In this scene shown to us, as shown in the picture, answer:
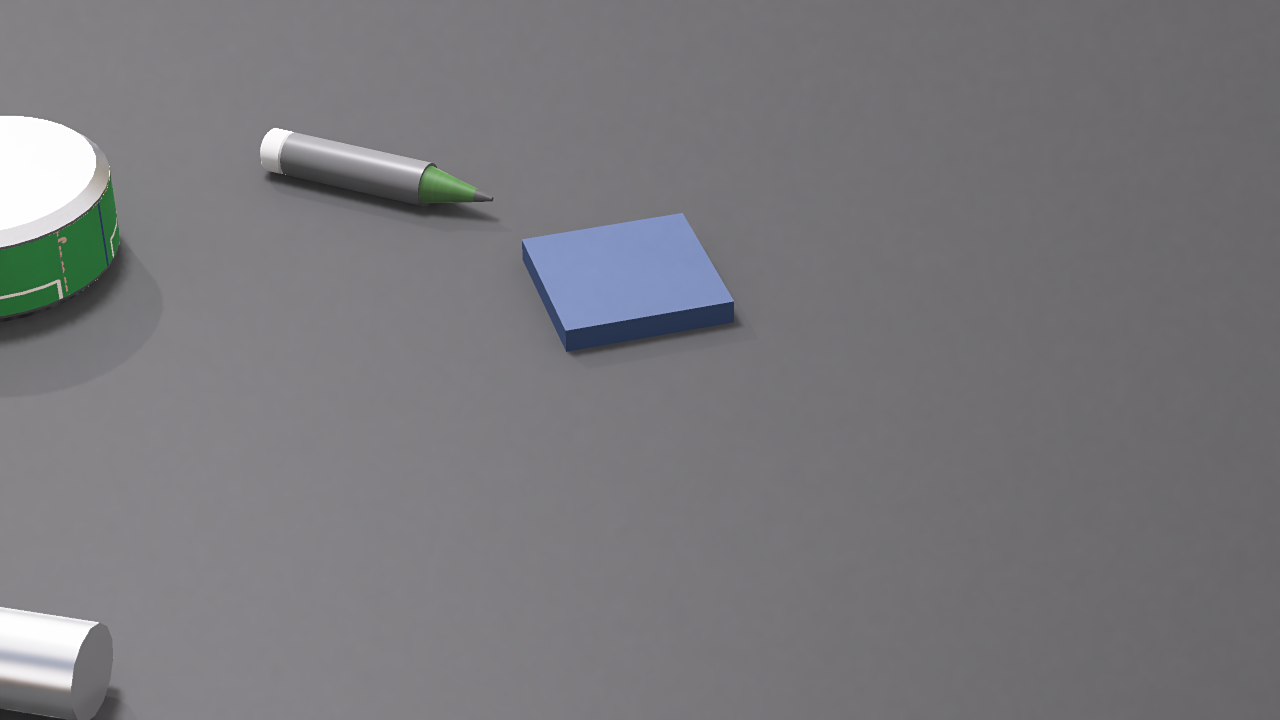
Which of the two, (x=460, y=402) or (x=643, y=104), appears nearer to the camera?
(x=460, y=402)

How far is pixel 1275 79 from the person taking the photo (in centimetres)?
97.0

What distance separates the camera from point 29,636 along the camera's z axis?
676mm

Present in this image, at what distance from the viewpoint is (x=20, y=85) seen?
38.37 inches

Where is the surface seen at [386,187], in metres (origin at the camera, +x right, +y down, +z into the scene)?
(-0.089, -0.061, 0.895)

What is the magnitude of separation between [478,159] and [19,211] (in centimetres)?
17.3

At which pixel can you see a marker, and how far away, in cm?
(363, 170), 89.7 cm

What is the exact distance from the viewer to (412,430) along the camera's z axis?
31.21 inches

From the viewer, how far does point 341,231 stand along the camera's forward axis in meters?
0.89

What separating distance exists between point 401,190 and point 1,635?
0.878 feet

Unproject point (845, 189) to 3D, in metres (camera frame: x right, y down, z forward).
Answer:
(0.073, -0.061, 0.907)

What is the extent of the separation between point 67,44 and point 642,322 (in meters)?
0.30

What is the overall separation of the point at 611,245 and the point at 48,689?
0.889ft

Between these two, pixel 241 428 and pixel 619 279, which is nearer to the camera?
pixel 241 428

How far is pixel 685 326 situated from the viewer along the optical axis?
835 millimetres

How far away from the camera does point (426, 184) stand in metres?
0.89

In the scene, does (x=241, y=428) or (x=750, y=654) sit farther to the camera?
(x=241, y=428)

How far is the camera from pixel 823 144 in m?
0.93
